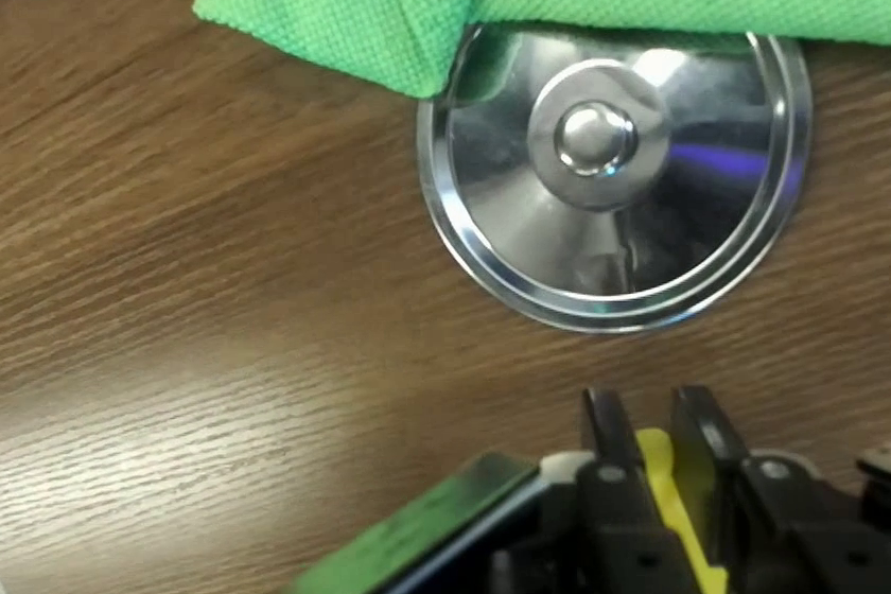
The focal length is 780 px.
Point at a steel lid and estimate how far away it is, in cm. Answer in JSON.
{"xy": [606, 244], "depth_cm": 19.7}
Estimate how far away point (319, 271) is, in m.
0.226
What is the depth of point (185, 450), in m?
0.258
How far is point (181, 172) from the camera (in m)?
0.232
